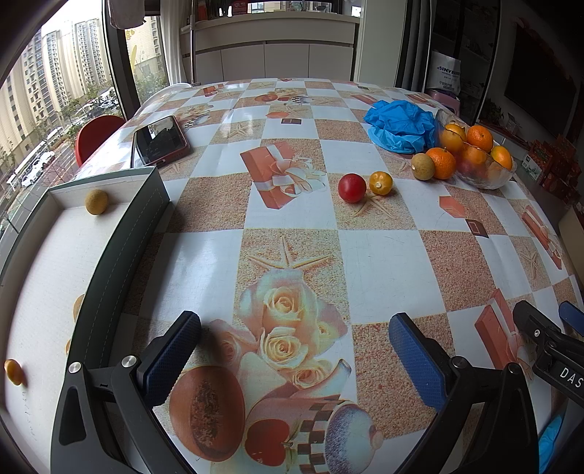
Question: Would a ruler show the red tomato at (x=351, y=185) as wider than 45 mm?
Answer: no

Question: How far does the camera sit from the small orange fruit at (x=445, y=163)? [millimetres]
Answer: approx. 176 mm

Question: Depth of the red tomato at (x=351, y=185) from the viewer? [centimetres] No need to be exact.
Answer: approx. 16 cm

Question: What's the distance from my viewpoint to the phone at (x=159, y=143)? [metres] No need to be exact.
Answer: approx. 0.22 m

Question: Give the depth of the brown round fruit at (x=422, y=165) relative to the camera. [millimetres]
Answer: approx. 174 mm

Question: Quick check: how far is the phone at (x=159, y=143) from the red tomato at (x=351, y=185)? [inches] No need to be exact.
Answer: approx. 9 in

